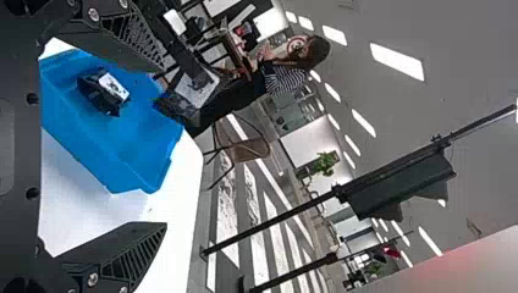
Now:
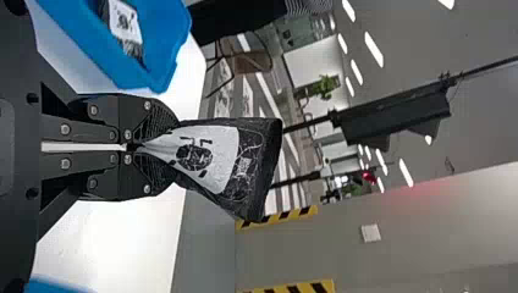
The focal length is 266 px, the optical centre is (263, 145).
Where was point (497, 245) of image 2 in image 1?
out of view
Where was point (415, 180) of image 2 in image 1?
[442, 248]
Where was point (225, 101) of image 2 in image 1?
[228, 191]
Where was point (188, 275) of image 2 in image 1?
out of view
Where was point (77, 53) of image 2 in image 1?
[72, 164]
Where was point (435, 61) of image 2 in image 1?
[424, 126]
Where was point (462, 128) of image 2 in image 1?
[472, 186]
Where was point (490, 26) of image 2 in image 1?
[462, 90]
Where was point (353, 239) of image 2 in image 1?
out of view
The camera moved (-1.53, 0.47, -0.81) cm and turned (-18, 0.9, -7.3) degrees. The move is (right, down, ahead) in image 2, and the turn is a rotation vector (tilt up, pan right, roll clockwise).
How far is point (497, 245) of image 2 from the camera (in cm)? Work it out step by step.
In image 1: out of view, so can't triangulate
Depth by eye: about 169.2 cm
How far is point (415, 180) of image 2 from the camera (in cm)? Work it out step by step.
In image 1: (442, 248)
Lens distortion: small
Without the rotation = (442, 248) rotated by (18, -0.9, 7.3) degrees = (414, 179)
Shift in x = 414 - 415 = -1 px, too small to triangulate
Depth by eye: about 566.3 cm
